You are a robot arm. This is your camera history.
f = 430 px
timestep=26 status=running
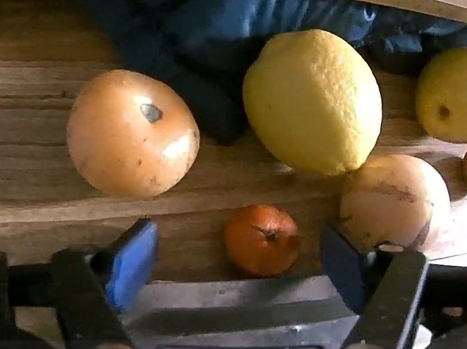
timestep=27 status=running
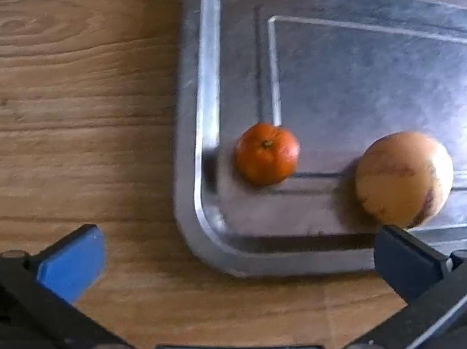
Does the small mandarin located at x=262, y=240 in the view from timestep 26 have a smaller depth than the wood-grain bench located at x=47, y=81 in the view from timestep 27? Yes.
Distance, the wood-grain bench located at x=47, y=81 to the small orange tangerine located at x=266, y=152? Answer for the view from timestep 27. 13 centimeters.
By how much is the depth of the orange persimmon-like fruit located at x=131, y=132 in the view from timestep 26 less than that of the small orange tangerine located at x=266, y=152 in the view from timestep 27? 6 centimeters.
